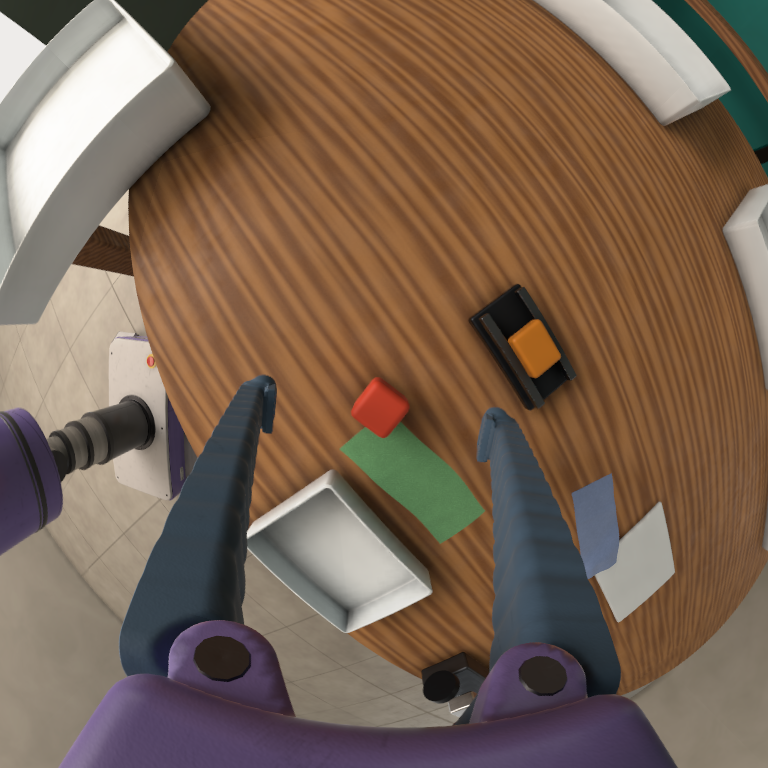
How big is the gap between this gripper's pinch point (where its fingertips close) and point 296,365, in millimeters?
143

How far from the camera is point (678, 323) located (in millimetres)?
382

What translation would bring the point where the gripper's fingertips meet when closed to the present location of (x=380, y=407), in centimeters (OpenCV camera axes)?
(0.1, -0.5, 4.3)

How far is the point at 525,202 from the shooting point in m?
0.360

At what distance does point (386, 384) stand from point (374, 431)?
5.3 centimetres

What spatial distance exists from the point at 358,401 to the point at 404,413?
0.051m

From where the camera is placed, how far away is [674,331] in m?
0.384

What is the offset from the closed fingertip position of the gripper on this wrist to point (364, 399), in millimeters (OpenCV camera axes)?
(-16, -14, 43)

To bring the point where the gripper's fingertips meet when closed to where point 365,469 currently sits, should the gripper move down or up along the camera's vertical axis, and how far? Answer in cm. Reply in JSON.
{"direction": "down", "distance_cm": 7.9}

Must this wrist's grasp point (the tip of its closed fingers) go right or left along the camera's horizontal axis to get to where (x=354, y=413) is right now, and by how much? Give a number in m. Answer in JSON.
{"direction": "left", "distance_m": 0.026}

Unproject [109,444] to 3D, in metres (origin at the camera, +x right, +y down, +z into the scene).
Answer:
(-0.789, 0.174, 0.698)

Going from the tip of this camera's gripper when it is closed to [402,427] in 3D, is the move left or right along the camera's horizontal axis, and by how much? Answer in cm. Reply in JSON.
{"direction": "right", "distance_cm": 2.8}

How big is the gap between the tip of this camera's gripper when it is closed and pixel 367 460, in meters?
0.123

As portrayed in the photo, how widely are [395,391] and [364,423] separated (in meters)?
0.049

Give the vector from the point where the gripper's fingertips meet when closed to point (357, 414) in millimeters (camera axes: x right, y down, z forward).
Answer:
(-23, 2, 44)

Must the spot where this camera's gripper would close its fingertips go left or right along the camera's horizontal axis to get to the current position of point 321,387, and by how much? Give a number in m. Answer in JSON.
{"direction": "left", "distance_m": 0.071}

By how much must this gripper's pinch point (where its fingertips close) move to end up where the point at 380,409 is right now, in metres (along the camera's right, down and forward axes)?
(0.001, -0.003, 0.043)

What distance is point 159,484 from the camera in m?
0.940

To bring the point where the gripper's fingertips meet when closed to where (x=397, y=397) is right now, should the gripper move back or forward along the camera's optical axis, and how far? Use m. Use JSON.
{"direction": "forward", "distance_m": 0.044}

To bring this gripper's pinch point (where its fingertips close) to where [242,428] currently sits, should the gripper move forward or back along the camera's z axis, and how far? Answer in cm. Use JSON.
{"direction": "back", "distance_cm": 14.5}
